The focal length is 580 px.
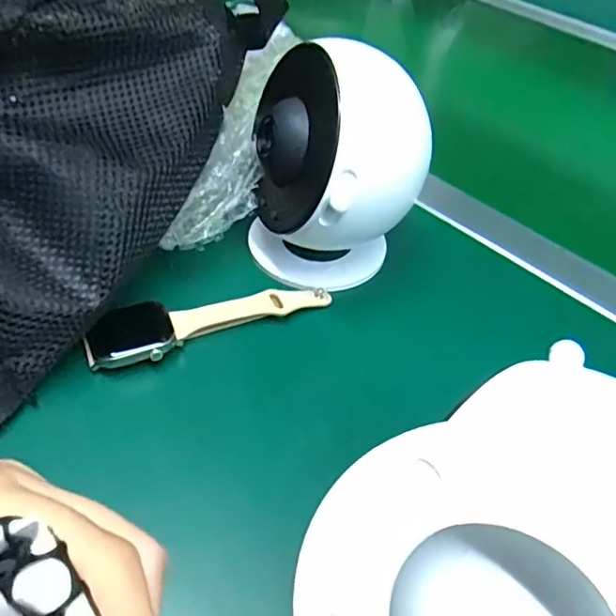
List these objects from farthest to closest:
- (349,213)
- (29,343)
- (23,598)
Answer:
(349,213) → (29,343) → (23,598)

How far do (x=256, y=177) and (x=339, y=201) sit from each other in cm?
6.6

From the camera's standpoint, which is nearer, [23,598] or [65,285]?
[23,598]

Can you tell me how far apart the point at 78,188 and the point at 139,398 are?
10.9 cm

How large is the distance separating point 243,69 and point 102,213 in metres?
0.194

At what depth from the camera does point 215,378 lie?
1.011 feet

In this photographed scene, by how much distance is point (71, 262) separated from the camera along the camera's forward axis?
262 millimetres

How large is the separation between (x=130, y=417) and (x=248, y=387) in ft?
0.207

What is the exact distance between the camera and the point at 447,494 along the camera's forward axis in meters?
0.119

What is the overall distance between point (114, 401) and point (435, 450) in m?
0.211

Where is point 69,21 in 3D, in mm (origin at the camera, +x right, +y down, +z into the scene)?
(-113, -136, 273)

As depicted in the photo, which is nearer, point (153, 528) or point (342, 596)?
point (342, 596)

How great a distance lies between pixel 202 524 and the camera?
311 millimetres

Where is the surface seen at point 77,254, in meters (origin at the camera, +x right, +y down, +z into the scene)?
(-0.105, -0.025, 0.263)

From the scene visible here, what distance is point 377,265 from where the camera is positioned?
0.348m

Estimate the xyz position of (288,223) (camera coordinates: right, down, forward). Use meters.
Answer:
(-0.010, -0.045, 0.305)

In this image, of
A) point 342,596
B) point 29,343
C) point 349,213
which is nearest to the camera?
point 342,596

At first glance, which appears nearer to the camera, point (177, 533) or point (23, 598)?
point (23, 598)

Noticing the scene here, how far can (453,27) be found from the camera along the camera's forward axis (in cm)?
85.2

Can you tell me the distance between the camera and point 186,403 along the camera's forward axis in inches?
12.05

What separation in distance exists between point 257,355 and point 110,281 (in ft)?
0.290

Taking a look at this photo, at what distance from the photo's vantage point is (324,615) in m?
0.127

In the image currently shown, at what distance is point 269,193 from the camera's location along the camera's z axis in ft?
1.047
